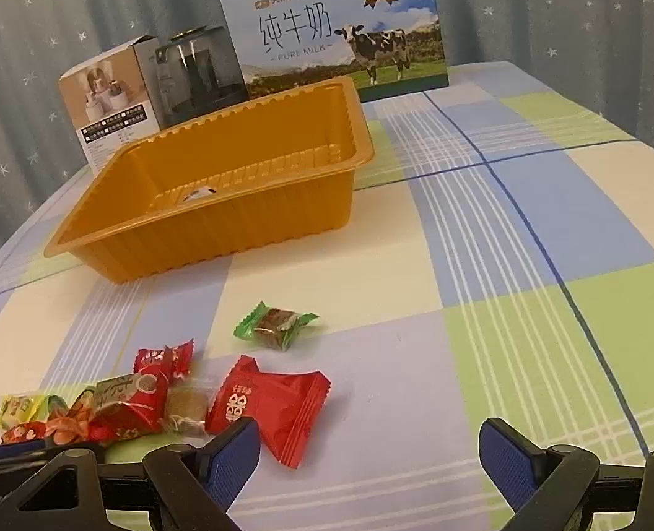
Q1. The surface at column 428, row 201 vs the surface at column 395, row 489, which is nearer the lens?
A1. the surface at column 395, row 489

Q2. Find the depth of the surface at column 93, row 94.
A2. 58.6 centimeters

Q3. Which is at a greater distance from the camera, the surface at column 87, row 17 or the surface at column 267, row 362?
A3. the surface at column 87, row 17

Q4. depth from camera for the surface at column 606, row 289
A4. 22.9 centimeters

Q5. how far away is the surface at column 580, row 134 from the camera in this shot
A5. 38.9 centimeters

